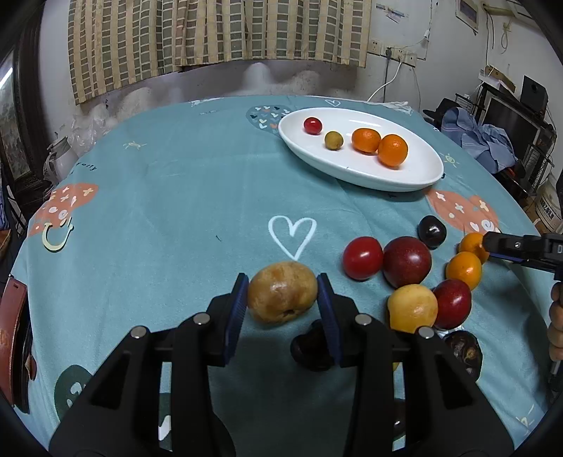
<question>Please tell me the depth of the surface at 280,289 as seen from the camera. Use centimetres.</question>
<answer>Roughly 10.1 cm</answer>
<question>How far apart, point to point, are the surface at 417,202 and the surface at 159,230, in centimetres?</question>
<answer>Roughly 28.7 cm</answer>
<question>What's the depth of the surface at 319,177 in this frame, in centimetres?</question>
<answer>Roughly 24.9 cm</answer>
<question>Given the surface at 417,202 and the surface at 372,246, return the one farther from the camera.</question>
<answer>The surface at 417,202</answer>
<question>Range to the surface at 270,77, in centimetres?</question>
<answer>Roughly 85.5 cm</answer>
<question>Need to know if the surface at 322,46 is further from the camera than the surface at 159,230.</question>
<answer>Yes</answer>
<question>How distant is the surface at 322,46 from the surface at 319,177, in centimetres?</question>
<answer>Roughly 77.7 cm</answer>
